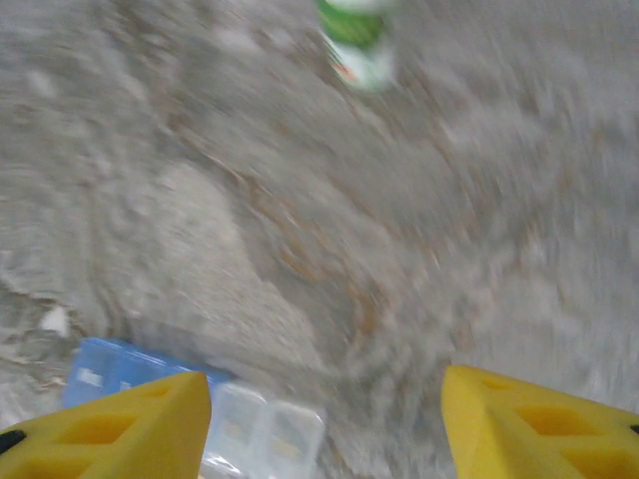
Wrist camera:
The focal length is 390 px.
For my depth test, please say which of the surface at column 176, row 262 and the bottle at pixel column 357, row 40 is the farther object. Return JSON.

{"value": "surface at column 176, row 262"}

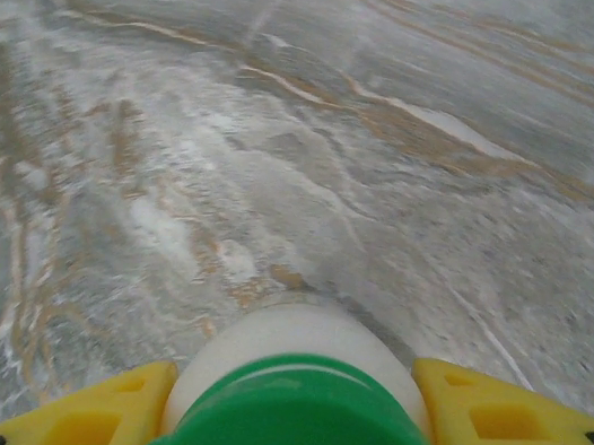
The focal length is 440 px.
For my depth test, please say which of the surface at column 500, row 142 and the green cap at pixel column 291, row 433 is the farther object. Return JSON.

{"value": "surface at column 500, row 142"}

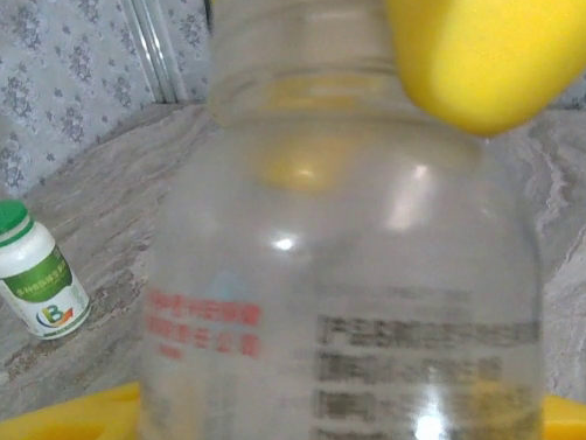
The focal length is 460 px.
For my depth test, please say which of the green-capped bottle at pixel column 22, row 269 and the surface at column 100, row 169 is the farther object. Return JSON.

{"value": "surface at column 100, row 169"}

